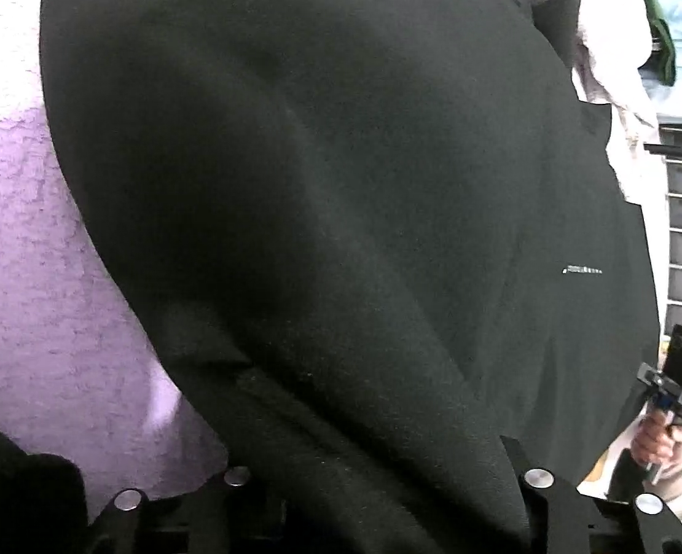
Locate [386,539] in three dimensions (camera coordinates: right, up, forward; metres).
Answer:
(0.008, -0.052, 0.063)

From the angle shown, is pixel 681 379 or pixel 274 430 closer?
pixel 274 430

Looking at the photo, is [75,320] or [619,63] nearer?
[75,320]

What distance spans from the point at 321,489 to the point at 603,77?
510mm

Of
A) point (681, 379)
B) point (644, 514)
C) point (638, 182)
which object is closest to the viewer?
point (644, 514)

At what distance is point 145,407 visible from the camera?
0.256 feet

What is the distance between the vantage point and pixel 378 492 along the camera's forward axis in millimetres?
69

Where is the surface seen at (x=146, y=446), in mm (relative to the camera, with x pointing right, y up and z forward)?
(-49, -39, 77)

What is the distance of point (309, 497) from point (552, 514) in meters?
0.050

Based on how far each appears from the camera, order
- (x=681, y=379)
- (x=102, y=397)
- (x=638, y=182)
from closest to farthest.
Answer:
(x=102, y=397)
(x=681, y=379)
(x=638, y=182)

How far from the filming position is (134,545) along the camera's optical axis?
0.175ft

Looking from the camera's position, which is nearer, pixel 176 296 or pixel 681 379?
pixel 176 296

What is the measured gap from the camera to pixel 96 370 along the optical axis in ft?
0.230

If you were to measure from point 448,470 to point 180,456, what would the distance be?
0.066 meters

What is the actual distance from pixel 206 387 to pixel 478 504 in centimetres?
6.4

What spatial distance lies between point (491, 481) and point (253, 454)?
51 mm

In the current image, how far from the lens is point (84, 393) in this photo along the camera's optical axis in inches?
2.65

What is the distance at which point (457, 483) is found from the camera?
0.214 feet

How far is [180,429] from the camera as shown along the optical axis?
0.276ft

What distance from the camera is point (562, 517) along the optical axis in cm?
5.5

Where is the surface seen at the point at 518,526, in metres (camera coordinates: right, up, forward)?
(0.035, -0.050, 0.058)

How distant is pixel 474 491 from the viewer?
0.209 feet

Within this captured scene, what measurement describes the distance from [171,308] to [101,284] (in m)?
0.018
